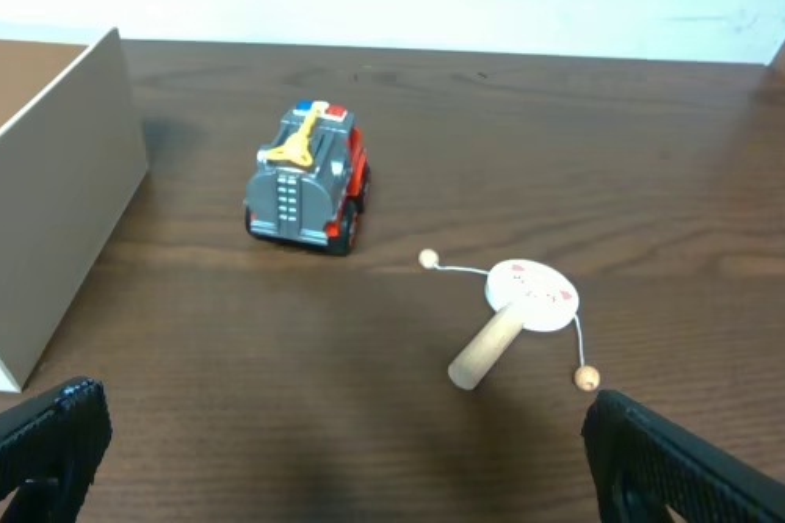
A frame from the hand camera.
[request] Fingertips: closer than 0.43 m to the round pig-face paddle near [531, 295]?
[reply] Yes
